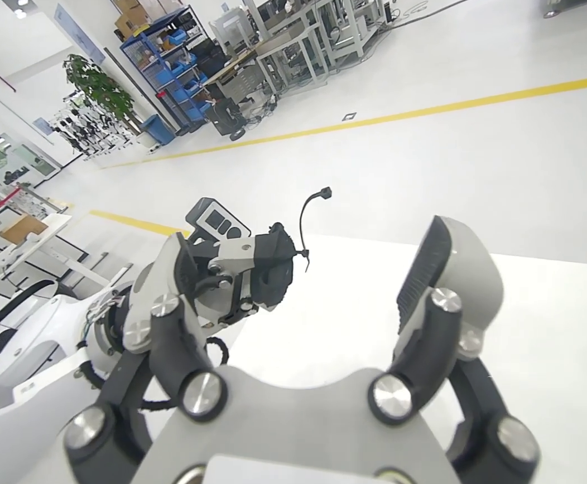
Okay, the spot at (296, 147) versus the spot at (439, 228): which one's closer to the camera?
the spot at (439, 228)
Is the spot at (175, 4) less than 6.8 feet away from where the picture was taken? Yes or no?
no
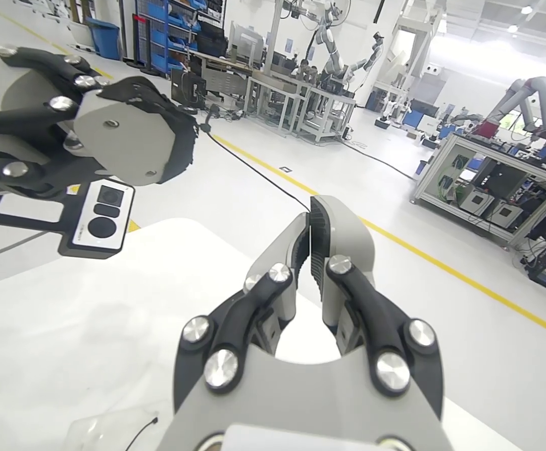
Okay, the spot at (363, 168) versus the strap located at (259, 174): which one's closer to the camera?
the strap located at (259, 174)
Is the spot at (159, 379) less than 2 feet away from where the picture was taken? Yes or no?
yes
